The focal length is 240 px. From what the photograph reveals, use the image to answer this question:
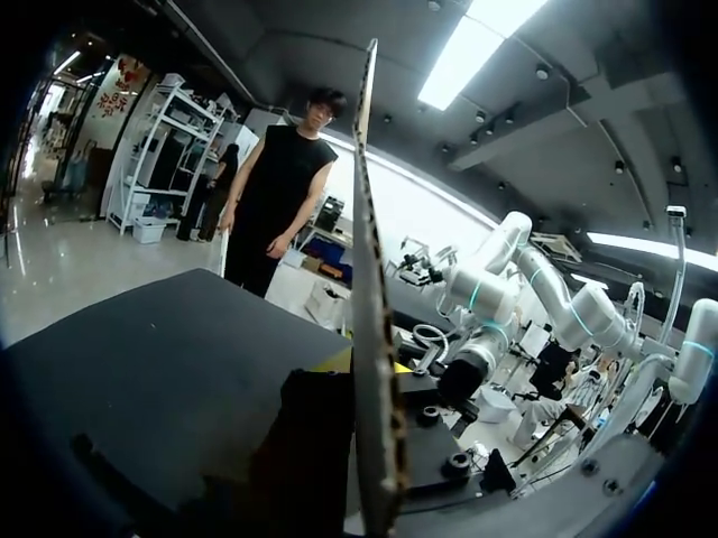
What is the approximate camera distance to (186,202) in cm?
272.3

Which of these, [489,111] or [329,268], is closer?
[489,111]

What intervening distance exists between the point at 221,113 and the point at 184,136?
26.41 inches

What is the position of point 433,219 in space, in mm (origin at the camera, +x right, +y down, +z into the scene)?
(1538, -937, 4817)

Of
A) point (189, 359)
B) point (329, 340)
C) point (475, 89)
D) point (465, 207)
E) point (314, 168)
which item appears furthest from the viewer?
point (465, 207)

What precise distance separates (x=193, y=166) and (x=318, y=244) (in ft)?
8.837

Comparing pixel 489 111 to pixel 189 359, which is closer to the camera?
pixel 189 359

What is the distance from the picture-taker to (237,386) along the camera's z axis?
0.341 meters

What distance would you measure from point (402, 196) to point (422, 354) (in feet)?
11.478

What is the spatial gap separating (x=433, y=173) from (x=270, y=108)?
368.9cm

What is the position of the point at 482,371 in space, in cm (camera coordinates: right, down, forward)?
(20.3, 18.1, 32.7)

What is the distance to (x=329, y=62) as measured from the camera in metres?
2.678

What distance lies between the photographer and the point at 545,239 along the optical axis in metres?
3.755

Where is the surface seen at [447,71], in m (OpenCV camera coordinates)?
(0.646, -1.447, 1.256)

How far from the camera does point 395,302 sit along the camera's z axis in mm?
1506

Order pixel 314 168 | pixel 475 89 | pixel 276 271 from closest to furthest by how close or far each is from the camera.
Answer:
pixel 314 168 < pixel 475 89 < pixel 276 271

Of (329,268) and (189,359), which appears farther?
(329,268)

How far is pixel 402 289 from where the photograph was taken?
6.673ft

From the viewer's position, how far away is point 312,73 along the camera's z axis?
3122 mm

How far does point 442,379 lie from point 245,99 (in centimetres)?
548.4

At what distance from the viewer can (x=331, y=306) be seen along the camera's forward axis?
231.7cm

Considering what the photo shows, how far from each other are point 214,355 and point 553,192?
497.4 cm

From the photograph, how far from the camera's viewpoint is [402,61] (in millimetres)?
2170
